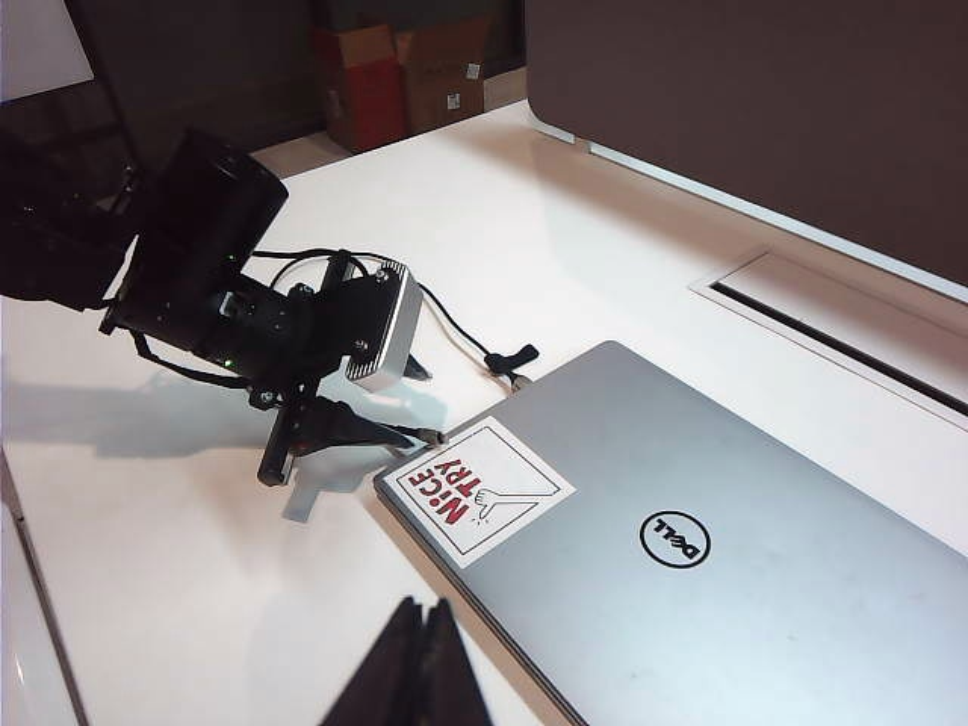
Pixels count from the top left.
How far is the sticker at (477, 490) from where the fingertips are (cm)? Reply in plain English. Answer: Straight-line range from the fingertips to the sticker at (477, 490): 34.9 cm.
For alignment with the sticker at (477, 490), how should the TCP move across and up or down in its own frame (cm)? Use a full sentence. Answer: The in-plane displacement from the gripper axis to the sticker at (477, 490) amounts to 0.7 cm to the left and 22.0 cm down.
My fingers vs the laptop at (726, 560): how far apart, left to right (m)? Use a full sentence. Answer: The off-center distance of the laptop at (726, 560) from the gripper centerline is 0.138 m to the right.
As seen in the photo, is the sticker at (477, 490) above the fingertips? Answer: Yes.
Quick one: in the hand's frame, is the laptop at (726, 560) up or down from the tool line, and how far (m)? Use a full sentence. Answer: The gripper's vertical error to the laptop at (726, 560), expressed in its own frame, is 0.222 m down.
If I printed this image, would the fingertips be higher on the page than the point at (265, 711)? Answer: Yes.
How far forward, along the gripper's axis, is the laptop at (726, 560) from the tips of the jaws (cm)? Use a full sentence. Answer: Projected onto the approach axis, the distance from the fingertips to the laptop at (726, 560) comes to 21.7 cm.
